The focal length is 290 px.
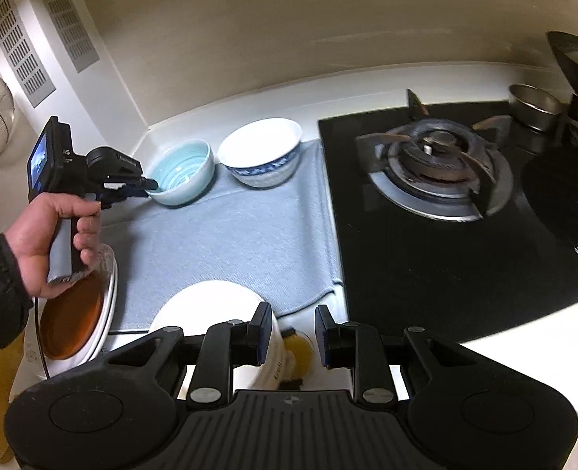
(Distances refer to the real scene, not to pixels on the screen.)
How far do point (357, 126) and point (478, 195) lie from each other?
9.73 inches

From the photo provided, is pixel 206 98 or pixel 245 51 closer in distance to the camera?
pixel 245 51

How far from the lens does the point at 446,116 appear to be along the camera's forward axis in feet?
1.383

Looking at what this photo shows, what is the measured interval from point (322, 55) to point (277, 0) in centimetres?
14.1

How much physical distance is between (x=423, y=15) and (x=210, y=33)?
40.8cm

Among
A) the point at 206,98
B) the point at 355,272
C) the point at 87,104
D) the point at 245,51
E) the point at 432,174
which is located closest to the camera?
the point at 355,272

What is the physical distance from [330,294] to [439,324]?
10.2cm

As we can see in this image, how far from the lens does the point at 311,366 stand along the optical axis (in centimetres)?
22.8

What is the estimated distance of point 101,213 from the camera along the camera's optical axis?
1.568 ft

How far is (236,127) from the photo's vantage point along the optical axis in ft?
1.872

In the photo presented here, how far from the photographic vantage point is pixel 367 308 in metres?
0.253

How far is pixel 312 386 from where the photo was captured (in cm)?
21.7

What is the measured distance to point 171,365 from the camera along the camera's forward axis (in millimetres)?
72

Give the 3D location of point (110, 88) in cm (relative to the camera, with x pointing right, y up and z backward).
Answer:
(-35.9, 29.7, -45.6)

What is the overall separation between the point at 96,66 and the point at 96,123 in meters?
0.128

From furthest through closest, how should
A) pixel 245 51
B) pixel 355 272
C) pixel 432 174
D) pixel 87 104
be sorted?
pixel 245 51 → pixel 87 104 → pixel 432 174 → pixel 355 272

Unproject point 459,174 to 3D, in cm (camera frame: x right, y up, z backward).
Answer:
(19.8, 7.1, -29.4)

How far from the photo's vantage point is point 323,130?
469mm

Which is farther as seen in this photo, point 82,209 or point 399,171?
point 399,171

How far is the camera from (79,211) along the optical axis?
0.833 ft

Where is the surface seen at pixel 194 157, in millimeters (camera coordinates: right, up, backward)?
(-158, 129, -459)

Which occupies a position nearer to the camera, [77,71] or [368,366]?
[368,366]

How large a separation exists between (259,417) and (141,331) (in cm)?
30.9
